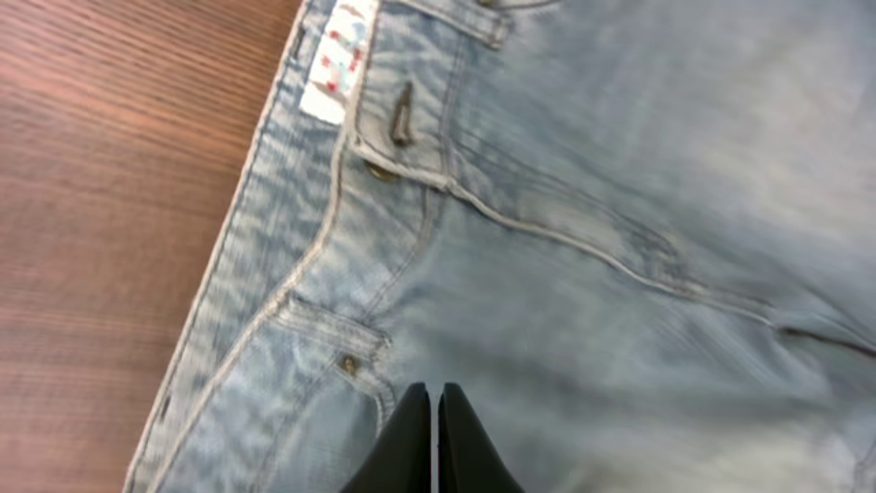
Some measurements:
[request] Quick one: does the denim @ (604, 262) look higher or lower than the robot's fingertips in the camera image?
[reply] higher
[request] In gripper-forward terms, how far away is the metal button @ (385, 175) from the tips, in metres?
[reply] about 0.114 metres
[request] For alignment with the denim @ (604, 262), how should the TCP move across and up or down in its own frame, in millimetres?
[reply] right by 88 millimetres, then down by 38 millimetres
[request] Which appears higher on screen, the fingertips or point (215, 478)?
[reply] the fingertips
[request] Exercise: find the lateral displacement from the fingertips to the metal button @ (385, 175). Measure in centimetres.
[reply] left by 2.2 centimetres
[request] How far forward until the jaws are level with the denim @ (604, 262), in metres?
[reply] about 0.138 metres
